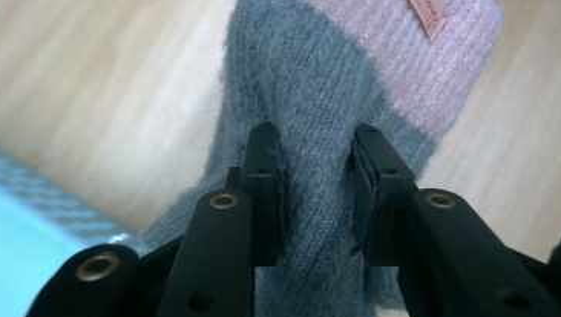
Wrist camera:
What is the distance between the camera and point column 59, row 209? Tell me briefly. Looks like 21.7 cm.
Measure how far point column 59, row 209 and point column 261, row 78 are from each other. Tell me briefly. Estimated: 18.4 cm.
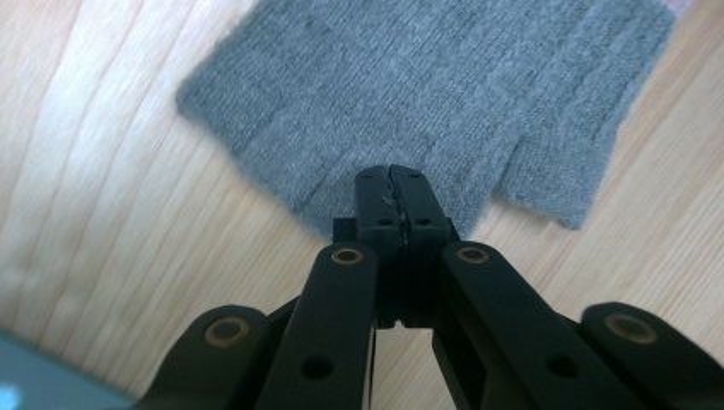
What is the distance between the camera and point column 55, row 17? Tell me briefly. Looks like 9.6 cm.
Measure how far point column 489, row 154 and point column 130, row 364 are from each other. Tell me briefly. Estimated: 12.4 cm.
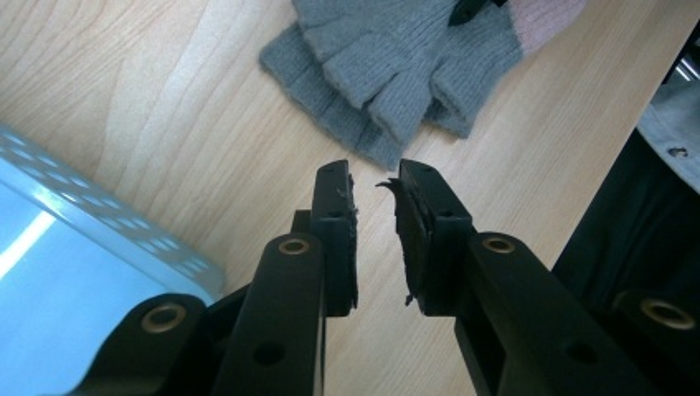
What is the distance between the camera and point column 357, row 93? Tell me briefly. Looks like 16.3 cm.
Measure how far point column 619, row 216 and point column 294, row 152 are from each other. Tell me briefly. Estimated: 21.5 cm.
